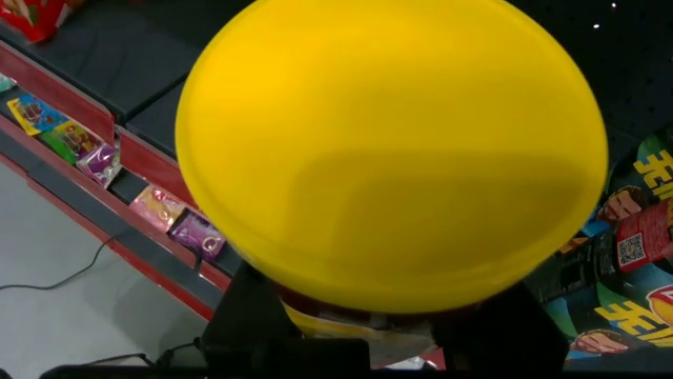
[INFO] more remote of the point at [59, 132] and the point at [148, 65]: point at [59, 132]
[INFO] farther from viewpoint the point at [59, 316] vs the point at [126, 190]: point at [59, 316]
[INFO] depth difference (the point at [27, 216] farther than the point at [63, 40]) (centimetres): 73.7
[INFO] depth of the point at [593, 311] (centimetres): 20.4
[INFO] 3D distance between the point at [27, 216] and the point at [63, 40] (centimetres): 104.4
